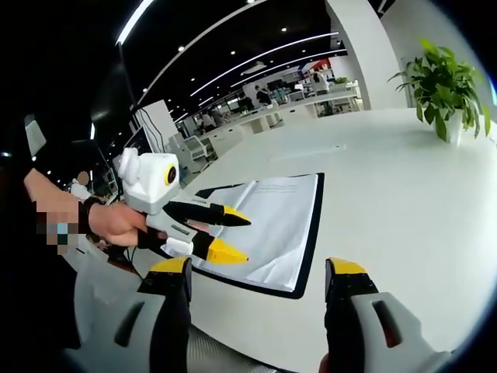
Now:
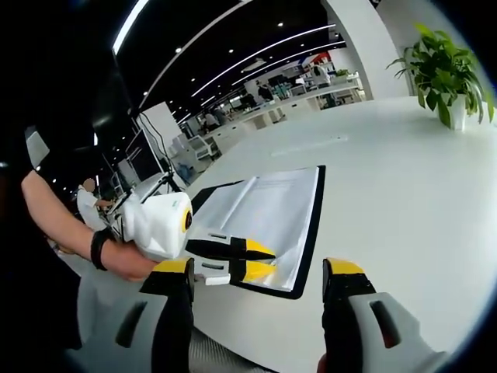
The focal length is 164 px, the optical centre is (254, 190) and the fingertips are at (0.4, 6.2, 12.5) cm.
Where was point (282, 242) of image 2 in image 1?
[282, 244]
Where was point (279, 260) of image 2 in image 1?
[279, 261]
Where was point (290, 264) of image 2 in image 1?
[291, 265]
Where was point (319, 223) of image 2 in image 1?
[319, 227]
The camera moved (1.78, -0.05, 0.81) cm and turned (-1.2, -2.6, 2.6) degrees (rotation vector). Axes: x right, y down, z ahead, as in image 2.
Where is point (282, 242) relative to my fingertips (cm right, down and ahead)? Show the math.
In image 1: (282, 244)
Lens distortion: too large to triangulate
Depth ≈ 23.9 cm
Right of the camera ≈ 4.2 cm
Down from the camera ≈ 8.0 cm
Offset = (right, down, depth) − fingertips = (4.2, 8.0, 23.9) − (0.4, 6.2, 12.5) = (3.8, 1.8, 11.4) cm
Would closing now pinch that exact spot? no
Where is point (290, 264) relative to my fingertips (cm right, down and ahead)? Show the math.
In image 1: (291, 265)
Lens distortion: small
Corrected for the turn = (291, 265) rotated by (1.2, 2.6, -2.6) degrees = (302, 260)
Disparity in x = 302 − 290 = 12 px
Pixels from centre = 302 − 254 = 48 px
Depth = (focal length × move right − pixels from centre × move ahead) ÷ disparity = (164 × 1.78 − 48 × 0.81) ÷ 12 = (291.92 − 38.88) ÷ 12 = 253.04 ÷ 12 = 21.1 cm
Right of the camera ≈ 5.0 cm
Down from the camera ≈ 10.5 cm
Offset = (right, down, depth) − fingertips = (5.0, 10.5, 21.1) − (0.4, 6.2, 12.5) = (4.6, 4.3, 8.6) cm
Would closing now pinch that exact spot? no
